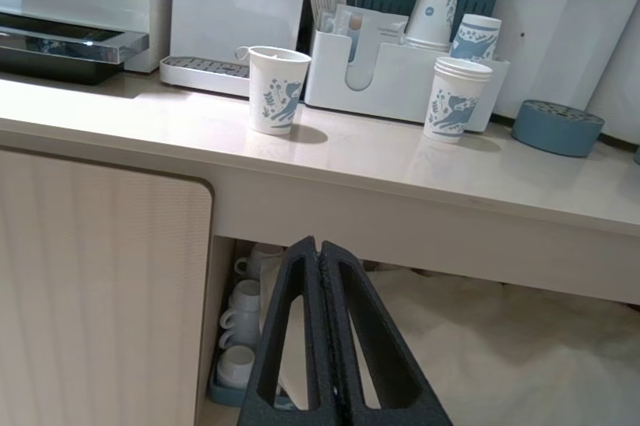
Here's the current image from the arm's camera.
[INFO] the white cup at pixel (462, 76) measured width (mm): 59
[INFO] measured depth of the white cup at pixel (462, 76) (mm): 655
[INFO] distance from camera to the white organiser at pixel (393, 98) (mm): 736
[INFO] the white cloth at pixel (539, 358) distance from lens (mm): 815
